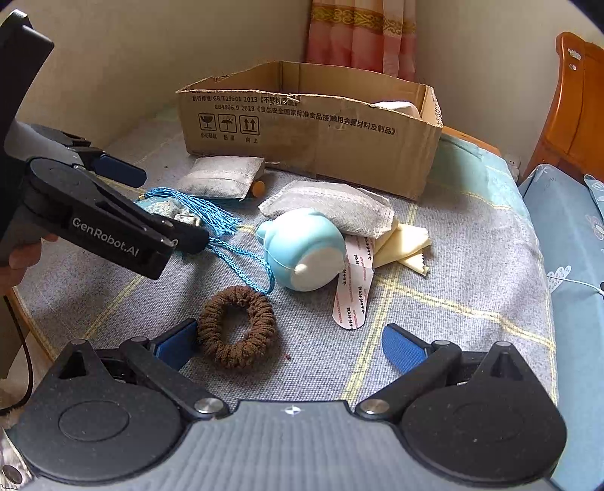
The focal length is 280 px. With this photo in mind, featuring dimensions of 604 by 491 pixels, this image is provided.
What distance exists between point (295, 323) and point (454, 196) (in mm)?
213

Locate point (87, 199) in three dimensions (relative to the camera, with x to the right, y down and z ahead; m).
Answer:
(-0.093, -0.027, 0.101)

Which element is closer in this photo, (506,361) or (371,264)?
(506,361)

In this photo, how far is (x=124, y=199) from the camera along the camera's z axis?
131 mm

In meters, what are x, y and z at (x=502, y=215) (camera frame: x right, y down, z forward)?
(0.221, -0.046, 0.234)

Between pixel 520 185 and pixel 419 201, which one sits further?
pixel 520 185

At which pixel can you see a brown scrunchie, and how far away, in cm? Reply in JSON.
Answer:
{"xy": [237, 326], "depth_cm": 15.6}

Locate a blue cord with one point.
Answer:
[241,264]

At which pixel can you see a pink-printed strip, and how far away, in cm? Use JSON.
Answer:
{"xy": [353, 291], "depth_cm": 16.8}

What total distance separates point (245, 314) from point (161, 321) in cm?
5.3

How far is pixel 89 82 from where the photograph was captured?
26.3 cm

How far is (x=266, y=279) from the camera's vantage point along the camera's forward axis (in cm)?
18.0

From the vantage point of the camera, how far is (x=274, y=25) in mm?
553

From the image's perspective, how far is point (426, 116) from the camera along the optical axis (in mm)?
290

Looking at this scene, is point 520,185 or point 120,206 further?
point 520,185

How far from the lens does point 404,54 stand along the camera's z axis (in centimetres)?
70.1

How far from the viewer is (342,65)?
717 millimetres

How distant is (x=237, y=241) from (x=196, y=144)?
0.154 meters

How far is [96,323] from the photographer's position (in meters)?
0.151

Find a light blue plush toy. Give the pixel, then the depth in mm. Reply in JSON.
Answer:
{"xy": [305, 250], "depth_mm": 145}

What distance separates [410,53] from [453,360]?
1032mm
